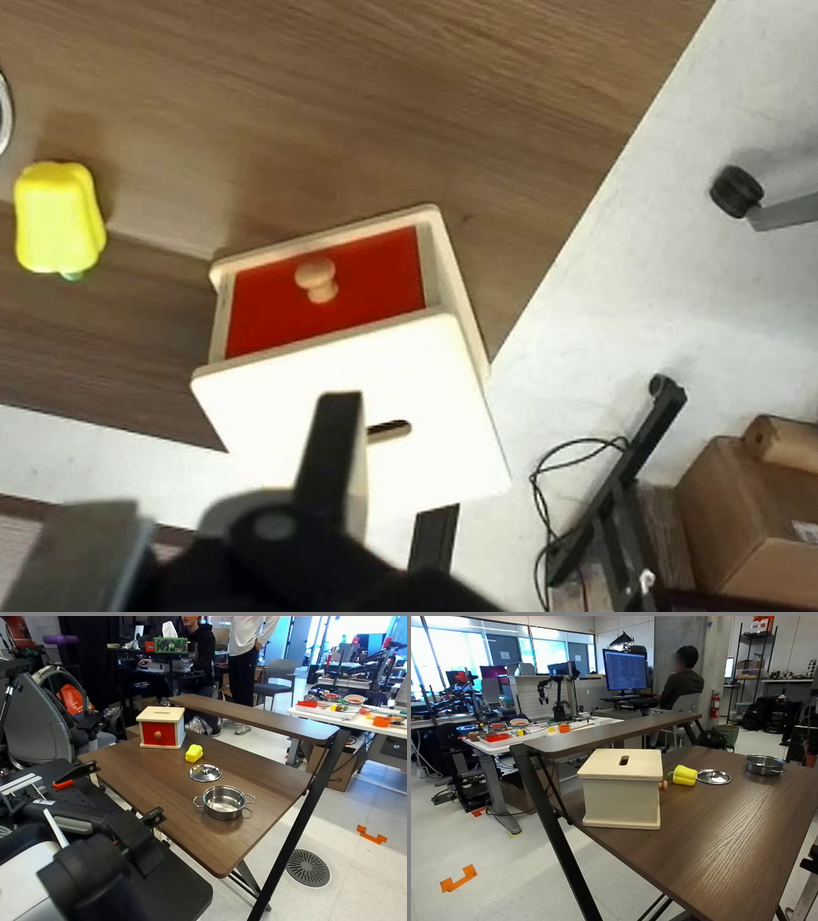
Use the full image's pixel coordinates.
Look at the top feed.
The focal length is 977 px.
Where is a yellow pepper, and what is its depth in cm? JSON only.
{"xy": [58, 217], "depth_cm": 53.3}
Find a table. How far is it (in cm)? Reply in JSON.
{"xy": [364, 36], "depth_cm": 52.3}
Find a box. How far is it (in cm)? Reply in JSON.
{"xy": [424, 389], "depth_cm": 55.2}
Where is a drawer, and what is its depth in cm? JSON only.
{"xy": [384, 283], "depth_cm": 55.3}
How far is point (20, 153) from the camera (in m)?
0.547
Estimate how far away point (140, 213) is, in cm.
57.9
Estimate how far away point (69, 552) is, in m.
0.107
